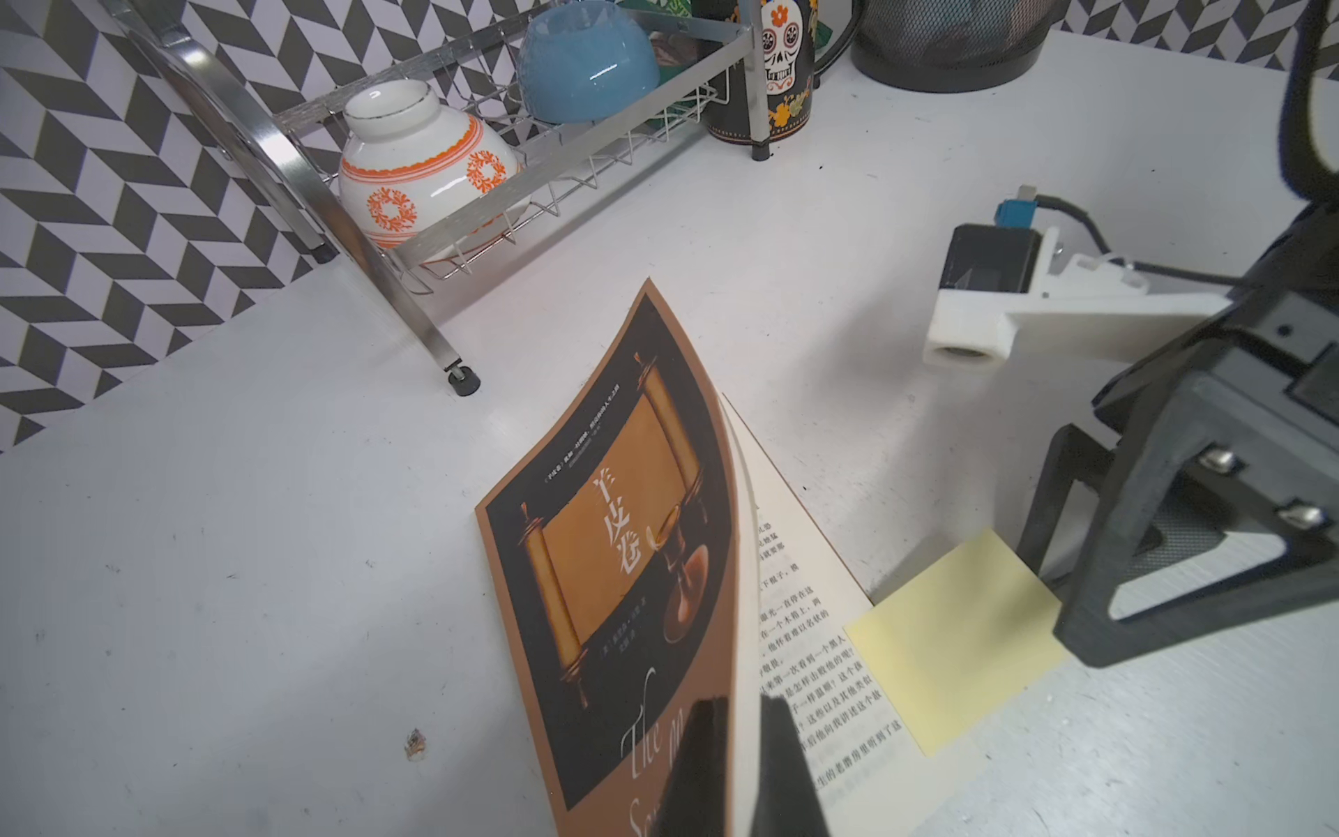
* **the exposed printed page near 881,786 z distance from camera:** 18 cm
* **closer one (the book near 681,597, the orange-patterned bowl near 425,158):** the book
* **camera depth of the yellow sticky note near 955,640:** 20 cm
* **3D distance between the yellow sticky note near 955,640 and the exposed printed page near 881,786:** 6 cm
